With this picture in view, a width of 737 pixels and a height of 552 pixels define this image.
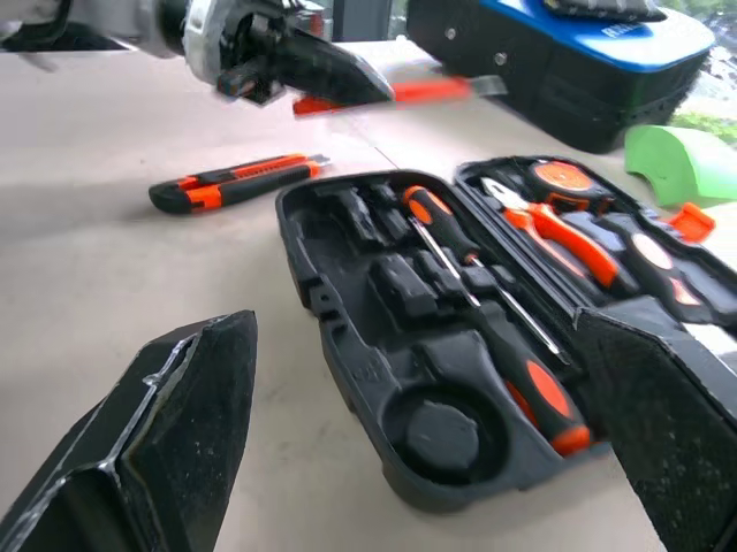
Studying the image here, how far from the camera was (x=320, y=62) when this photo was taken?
0.290 metres

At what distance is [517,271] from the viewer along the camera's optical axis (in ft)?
0.954

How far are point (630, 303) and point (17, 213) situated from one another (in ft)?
1.398

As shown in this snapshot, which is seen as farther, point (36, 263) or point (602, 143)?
point (602, 143)

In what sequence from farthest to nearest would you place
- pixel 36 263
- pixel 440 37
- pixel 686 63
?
pixel 440 37 → pixel 686 63 → pixel 36 263

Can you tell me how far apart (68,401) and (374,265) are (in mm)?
184

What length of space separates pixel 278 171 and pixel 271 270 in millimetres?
111

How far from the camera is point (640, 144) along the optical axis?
0.441 m

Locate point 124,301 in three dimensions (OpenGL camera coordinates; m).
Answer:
(-0.145, -0.016, -0.273)

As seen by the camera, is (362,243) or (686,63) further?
(686,63)

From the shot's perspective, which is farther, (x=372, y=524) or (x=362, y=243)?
(x=362, y=243)

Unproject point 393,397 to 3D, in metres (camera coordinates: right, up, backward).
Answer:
(0.014, -0.058, -0.217)

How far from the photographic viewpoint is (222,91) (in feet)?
0.939

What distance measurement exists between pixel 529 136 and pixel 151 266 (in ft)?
1.347

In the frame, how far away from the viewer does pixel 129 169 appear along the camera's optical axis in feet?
1.251

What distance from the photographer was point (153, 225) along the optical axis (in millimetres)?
329

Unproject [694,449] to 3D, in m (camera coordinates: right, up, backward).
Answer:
(0.047, -0.025, -0.064)

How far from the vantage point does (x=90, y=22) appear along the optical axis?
27.8cm

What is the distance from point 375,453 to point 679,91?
1.750 feet

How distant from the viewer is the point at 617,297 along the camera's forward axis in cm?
29.3

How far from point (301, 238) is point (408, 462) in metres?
0.159

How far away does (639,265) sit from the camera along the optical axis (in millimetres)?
300

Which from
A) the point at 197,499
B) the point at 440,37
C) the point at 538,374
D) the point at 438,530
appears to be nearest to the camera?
the point at 197,499
